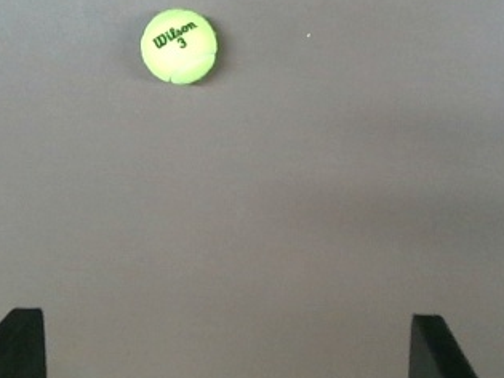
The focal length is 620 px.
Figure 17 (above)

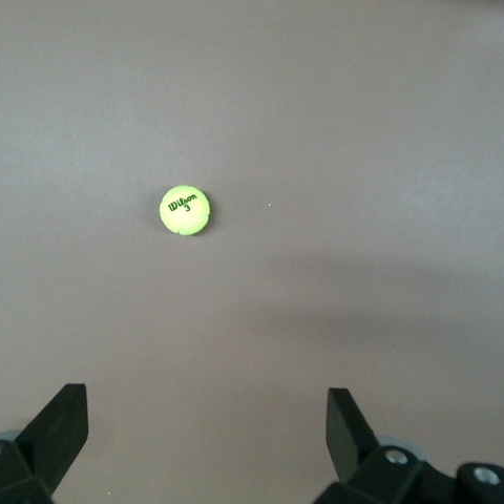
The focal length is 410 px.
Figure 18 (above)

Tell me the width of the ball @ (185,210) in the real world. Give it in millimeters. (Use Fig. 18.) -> 70 mm or so.
